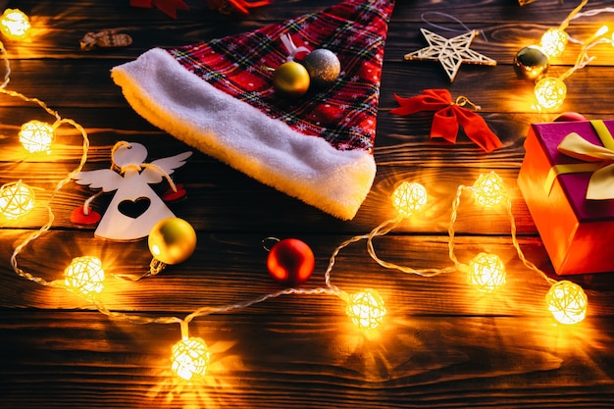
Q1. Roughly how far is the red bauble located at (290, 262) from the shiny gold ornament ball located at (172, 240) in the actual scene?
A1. Straight line: 0.107 metres.

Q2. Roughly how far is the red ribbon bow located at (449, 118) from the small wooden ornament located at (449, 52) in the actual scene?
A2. Straight line: 0.107 metres.

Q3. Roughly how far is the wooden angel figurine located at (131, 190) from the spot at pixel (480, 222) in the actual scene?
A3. Straight line: 0.334 metres.

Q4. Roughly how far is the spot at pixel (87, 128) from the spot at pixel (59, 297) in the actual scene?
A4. Straight line: 0.202 metres.

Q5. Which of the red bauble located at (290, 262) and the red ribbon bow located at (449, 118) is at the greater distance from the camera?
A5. I'd go with the red ribbon bow.

